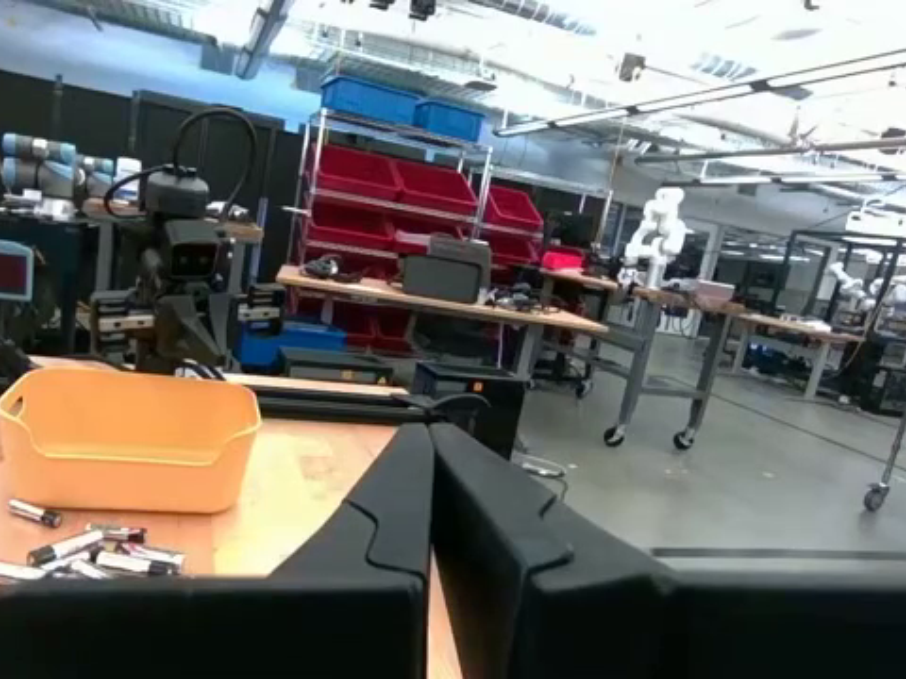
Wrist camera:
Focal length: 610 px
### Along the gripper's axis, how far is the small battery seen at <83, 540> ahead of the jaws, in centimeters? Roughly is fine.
25cm

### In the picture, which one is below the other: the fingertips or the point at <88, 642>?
The point at <88, 642>

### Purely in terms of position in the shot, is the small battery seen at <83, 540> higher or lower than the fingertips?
Lower

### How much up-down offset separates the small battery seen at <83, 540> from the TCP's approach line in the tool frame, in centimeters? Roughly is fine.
Down 22cm

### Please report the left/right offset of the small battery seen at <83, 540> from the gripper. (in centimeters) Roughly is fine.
Left 21cm

